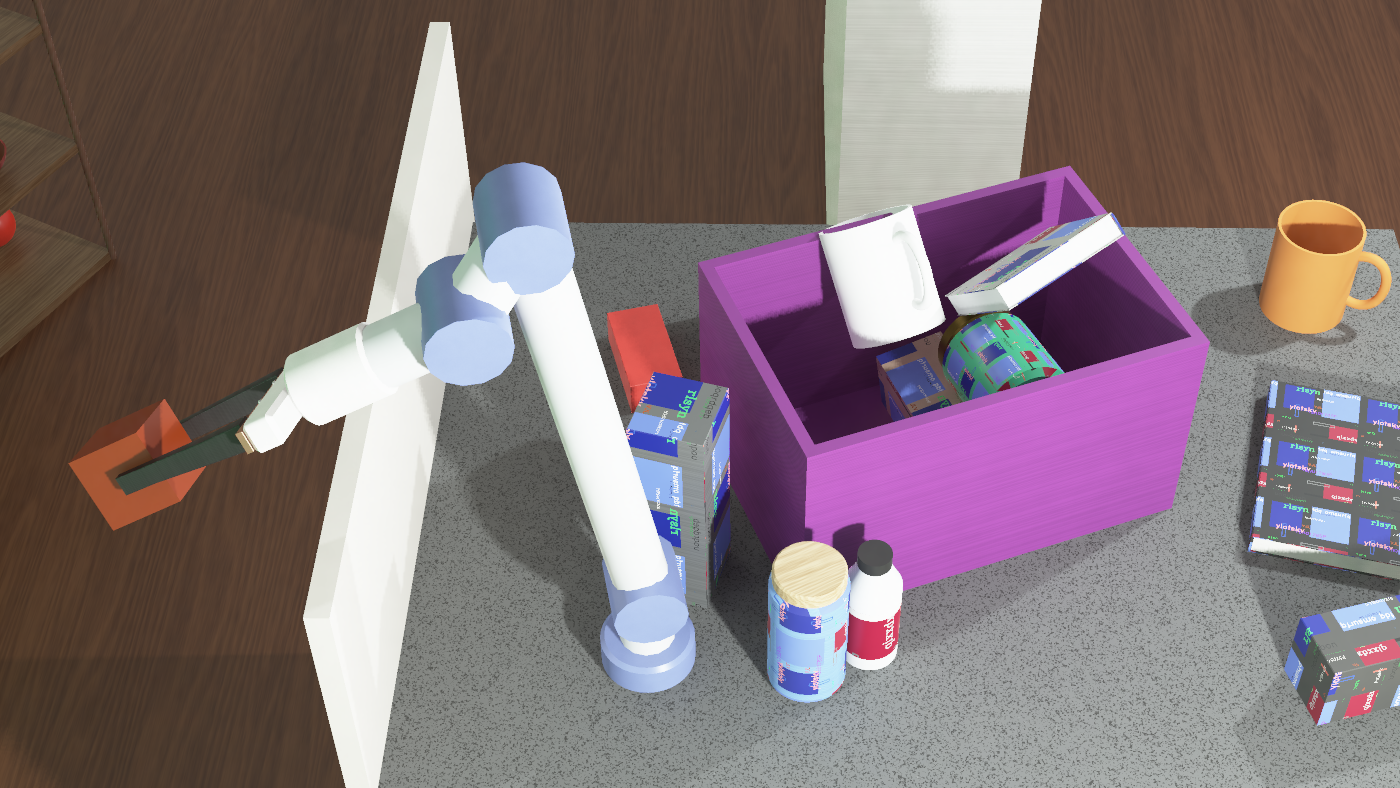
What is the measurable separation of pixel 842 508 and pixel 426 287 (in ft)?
1.544

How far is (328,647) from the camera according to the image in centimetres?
153.5

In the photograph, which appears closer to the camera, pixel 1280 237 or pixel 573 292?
pixel 573 292

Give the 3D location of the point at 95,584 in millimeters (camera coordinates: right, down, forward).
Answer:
(-868, 274, 2888)

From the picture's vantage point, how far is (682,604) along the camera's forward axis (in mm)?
1699

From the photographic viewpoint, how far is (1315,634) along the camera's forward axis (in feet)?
5.615

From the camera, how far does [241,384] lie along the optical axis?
3.168 meters

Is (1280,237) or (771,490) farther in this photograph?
(1280,237)

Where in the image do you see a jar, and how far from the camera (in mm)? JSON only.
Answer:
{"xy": [808, 621], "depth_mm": 1673}

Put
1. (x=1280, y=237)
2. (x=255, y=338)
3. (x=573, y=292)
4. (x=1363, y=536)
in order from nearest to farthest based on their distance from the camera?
(x=573, y=292), (x=1363, y=536), (x=1280, y=237), (x=255, y=338)

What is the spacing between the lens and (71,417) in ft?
10.246

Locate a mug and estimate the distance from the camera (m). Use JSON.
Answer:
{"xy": [1313, 278], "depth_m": 2.022}

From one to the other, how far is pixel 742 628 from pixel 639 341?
352 millimetres

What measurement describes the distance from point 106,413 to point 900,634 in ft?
5.668

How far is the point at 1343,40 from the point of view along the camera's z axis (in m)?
3.756

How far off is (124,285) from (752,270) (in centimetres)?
179.0

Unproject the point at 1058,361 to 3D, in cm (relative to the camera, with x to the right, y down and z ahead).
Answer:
(36.4, -3.3, 204.4)

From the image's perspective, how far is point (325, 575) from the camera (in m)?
1.539

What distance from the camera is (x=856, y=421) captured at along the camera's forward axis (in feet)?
6.541
